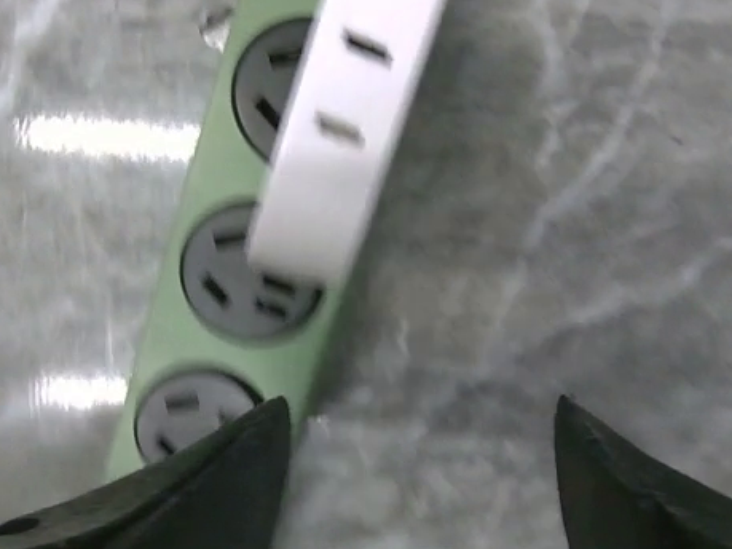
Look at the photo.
which way does the green power strip need to move to get to the white plug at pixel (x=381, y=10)? left or right?
1) left 2) right
=> 2
From the camera's viewpoint, does the white plug sit closer or farther than the green power strip?
1) farther 2) closer
=> 2
Against the white plug, is the green power strip down or up in the picture?
1) down 2) up
=> 1
